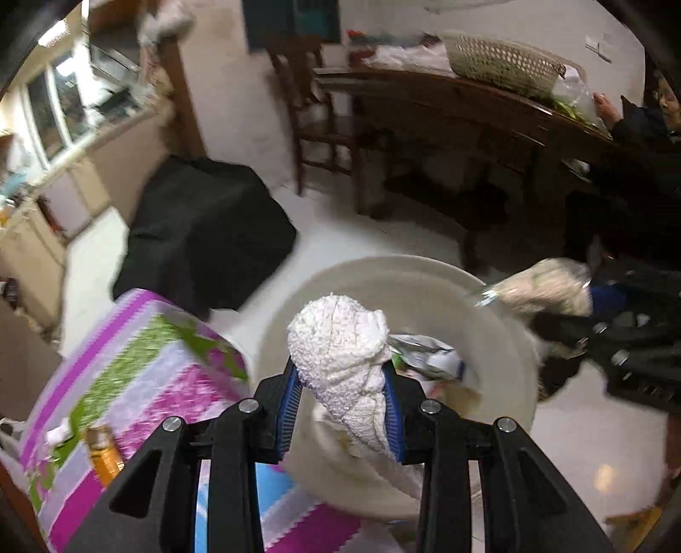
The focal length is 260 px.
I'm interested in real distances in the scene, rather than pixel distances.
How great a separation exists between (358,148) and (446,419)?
1132 millimetres

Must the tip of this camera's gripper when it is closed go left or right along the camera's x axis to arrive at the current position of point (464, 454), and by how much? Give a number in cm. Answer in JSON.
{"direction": "right", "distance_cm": 3.4}

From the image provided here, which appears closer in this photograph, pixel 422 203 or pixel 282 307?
pixel 282 307

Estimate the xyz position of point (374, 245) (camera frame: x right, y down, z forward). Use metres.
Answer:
(0.154, -0.195, 1.137)

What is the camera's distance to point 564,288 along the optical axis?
0.11 metres

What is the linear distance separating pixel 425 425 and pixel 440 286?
0.20 meters

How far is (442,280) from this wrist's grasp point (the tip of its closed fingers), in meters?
0.17

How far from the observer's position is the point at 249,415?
73 mm

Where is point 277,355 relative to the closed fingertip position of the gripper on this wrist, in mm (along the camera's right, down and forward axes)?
(-54, 23, 87)

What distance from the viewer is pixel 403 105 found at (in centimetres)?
59.6

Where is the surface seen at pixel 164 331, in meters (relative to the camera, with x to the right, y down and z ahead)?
(-0.239, 0.058, 0.296)

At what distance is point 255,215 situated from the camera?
1.07 m

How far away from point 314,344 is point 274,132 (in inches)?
62.43

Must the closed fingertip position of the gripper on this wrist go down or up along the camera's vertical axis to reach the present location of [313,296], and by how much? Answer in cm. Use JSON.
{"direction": "up", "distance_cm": 2.8}

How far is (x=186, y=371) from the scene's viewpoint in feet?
0.85

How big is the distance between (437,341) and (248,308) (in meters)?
0.83

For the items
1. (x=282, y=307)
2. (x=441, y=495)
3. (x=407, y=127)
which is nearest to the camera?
(x=441, y=495)

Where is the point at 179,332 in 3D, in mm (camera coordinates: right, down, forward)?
(-234, 62, 327)

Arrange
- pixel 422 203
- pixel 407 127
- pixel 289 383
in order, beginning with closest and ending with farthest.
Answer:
pixel 289 383 < pixel 407 127 < pixel 422 203

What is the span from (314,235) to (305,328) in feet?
3.78

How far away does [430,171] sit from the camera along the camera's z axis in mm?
1032

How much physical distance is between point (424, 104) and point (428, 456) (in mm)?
601

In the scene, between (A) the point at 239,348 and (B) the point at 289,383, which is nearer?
(B) the point at 289,383

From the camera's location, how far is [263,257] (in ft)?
3.47

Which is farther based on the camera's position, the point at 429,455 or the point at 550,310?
the point at 550,310

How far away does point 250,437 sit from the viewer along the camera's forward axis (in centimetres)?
6.8

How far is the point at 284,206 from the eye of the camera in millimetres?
1404
